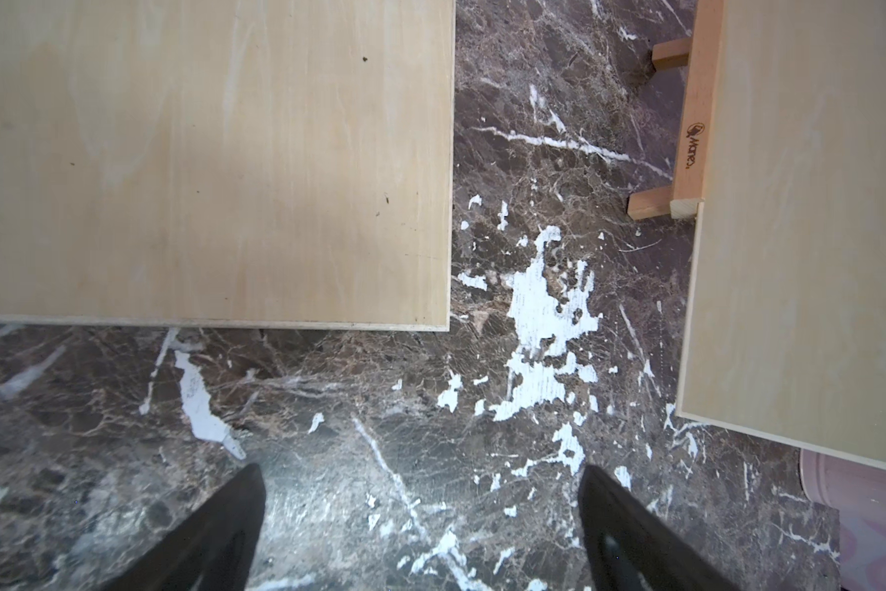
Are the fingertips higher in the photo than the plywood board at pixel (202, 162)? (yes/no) no
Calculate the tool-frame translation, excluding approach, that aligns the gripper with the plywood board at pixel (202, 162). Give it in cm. left 9.7 centimetres, up 7.0 centimetres
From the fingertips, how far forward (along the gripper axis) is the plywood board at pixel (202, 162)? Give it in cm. 9.5 centimetres
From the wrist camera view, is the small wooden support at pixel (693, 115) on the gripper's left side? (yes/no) no
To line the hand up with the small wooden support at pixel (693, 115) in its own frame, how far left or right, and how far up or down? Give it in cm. right 21.8 centimetres, up 8.7 centimetres
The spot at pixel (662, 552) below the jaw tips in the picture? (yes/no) yes
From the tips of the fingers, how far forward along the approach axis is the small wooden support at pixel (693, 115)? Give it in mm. 234 millimetres
